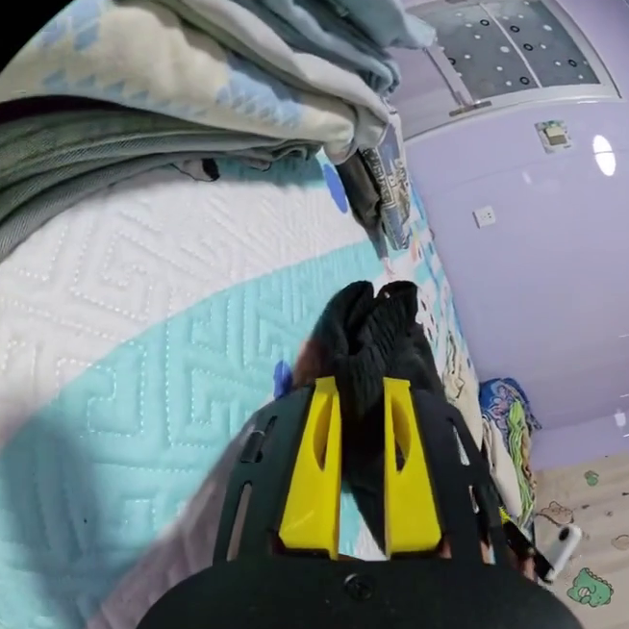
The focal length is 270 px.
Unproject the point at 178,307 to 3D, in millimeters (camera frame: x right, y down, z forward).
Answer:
(-75, -7, 144)

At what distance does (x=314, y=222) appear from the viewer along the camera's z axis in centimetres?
32.8

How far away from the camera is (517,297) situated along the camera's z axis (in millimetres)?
1537

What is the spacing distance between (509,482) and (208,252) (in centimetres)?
128.4

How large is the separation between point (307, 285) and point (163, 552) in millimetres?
238

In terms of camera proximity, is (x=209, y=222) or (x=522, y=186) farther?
(x=522, y=186)

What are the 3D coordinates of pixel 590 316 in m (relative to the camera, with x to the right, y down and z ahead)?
(1.935, -0.120, 1.295)

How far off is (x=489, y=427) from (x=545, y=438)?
1.40 metres

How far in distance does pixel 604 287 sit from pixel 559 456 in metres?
1.39

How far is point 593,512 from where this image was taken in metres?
0.75

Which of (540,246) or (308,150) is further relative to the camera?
(540,246)

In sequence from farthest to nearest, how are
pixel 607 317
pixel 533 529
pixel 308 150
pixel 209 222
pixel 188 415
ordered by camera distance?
pixel 607 317, pixel 533 529, pixel 308 150, pixel 209 222, pixel 188 415

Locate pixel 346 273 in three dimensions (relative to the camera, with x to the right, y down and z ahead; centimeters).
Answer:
(4.2, -5.6, 37.1)

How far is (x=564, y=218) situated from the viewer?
1.23m

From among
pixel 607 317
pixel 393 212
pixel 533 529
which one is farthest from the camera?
pixel 607 317

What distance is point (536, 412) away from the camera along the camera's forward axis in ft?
5.54

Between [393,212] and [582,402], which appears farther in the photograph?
[582,402]

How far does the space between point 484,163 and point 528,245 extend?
0.60m

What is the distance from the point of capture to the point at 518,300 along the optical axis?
153.9cm

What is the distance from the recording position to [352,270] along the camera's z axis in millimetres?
392

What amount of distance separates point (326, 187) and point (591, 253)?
1967mm

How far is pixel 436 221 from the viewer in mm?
1639

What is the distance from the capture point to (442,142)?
145.7 cm
